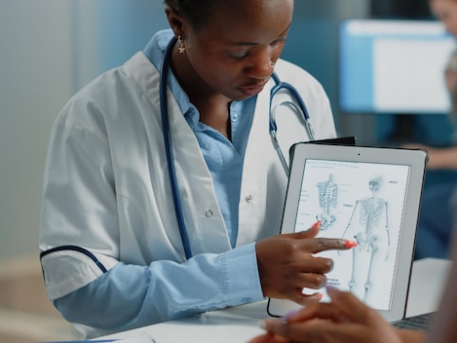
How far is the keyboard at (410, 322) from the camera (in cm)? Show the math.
Endpoints: (390, 323), (434, 314)
Real size ~ 6.7 cm
Size in the image = sqrt((434 - 390)**2 + (323 - 314)**2) = 45 px
Focal length ~ 860 px
Distance from the camera = focal length * real size / size in the image = 860 * 6.7 / 45 = 128.0 cm
